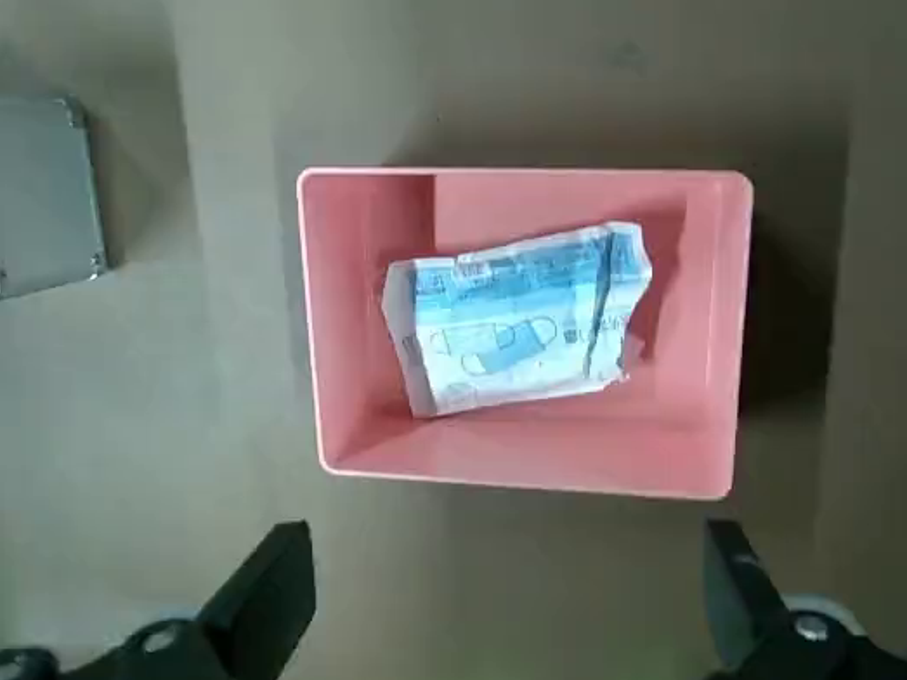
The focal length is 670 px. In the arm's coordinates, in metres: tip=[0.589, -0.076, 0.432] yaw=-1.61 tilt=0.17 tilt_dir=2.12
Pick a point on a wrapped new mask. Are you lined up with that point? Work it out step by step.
Wrapped new mask: pixel (522, 320)
Where the gripper would land: (609, 255)
Error right in the image: about -0.073 m
Error up in the image: about -0.056 m
Image right, in the arm's axes = (cos(yaw), sin(yaw)) = (cos(-1.61), sin(-1.61)) = (-0.039, -0.999)
Image up, in the arm's axes = (-sin(yaw), cos(yaw)) = (0.999, -0.039)
Move = error right * image right + error up * image up = -0.073 * (-0.039, -0.999) + (-0.056) * (0.999, -0.039) = (-0.053, 0.075) m
Goal = tip + move = (0.589, -0.076) + (-0.053, 0.075) = (0.536, -0.001) m
Length of the move = sqrt((-0.053)^2 + 0.075^2) = 0.092 m
Lined up (within 0.02 m)? 0.092 >= 0.02, so no
